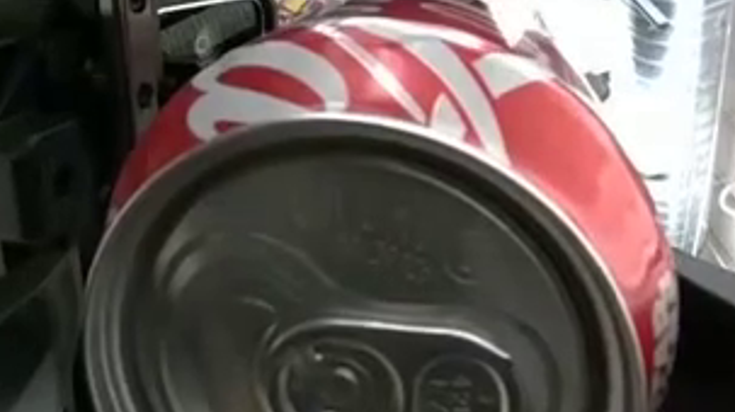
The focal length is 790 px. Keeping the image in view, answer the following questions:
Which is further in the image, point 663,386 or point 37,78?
point 37,78

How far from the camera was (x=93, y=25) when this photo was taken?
0.154m

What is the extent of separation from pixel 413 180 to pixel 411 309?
14 mm

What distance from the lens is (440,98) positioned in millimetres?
85

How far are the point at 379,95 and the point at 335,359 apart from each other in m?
0.029

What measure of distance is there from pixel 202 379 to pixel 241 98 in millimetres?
33

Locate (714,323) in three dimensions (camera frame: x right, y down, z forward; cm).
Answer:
(3.6, 1.2, 8.9)

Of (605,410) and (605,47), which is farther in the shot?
(605,47)

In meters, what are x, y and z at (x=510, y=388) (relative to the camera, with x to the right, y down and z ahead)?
(0.015, 0.019, 0.088)

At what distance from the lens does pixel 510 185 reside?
81 millimetres

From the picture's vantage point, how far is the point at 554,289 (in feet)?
0.274

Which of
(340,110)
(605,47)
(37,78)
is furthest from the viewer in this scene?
(605,47)

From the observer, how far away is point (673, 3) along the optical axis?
3522mm

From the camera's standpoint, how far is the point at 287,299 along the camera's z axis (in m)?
0.088

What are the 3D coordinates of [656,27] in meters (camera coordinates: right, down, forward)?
(1.275, -0.803, 3.689)

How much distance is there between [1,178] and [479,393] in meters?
0.112

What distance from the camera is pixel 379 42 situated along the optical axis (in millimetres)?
91

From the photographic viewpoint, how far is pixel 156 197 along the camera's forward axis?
0.084 m

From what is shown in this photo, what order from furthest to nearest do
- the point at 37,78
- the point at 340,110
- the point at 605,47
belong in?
the point at 605,47 → the point at 37,78 → the point at 340,110

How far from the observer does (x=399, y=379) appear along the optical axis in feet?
0.291

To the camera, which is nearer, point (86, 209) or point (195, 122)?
point (195, 122)

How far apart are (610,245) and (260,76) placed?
4.1 cm

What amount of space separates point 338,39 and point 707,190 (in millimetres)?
4639
